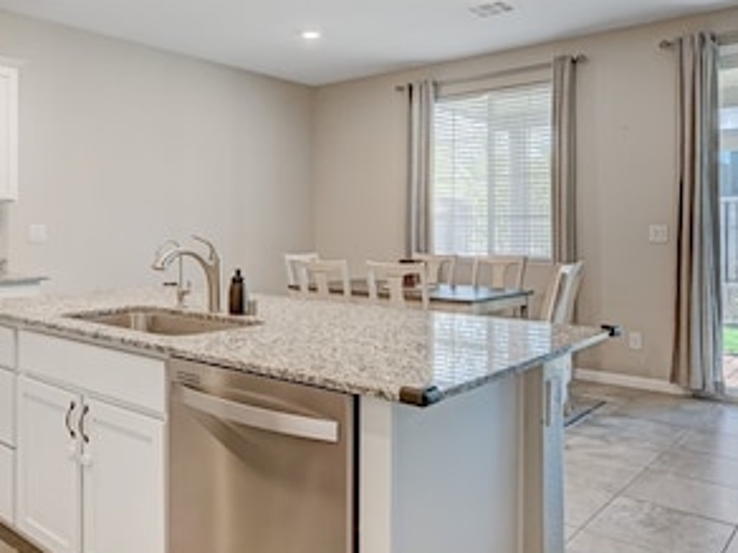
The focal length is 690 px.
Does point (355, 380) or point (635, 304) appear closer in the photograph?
point (355, 380)

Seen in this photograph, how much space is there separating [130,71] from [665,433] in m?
4.60

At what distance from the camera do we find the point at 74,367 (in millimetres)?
2113

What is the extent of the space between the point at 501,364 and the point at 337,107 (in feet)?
19.2

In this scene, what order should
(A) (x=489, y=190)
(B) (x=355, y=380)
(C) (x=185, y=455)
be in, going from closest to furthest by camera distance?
1. (B) (x=355, y=380)
2. (C) (x=185, y=455)
3. (A) (x=489, y=190)

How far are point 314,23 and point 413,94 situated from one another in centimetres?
168

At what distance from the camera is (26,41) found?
4581 millimetres

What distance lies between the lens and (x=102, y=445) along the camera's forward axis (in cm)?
204

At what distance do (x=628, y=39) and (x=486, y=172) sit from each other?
1.53 m

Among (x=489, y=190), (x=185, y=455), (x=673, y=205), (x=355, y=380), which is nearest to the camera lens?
(x=355, y=380)

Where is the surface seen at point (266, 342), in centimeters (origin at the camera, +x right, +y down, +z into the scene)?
(-29, 18, 189)

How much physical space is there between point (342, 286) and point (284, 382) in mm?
3020

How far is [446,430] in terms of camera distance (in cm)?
162

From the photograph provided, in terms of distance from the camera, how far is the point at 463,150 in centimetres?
636

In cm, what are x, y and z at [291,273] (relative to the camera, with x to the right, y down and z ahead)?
(-59, -3, 500)

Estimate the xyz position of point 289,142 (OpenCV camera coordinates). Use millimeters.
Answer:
(-860, -1403, 6996)

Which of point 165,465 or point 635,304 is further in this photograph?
point 635,304

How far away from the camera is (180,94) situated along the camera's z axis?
5790mm

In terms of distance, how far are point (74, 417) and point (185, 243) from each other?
13.0 ft

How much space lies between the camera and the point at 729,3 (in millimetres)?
4891

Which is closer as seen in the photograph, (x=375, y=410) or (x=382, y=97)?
(x=375, y=410)

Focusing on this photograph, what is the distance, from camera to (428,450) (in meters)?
1.56

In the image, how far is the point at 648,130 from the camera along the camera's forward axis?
5373 mm
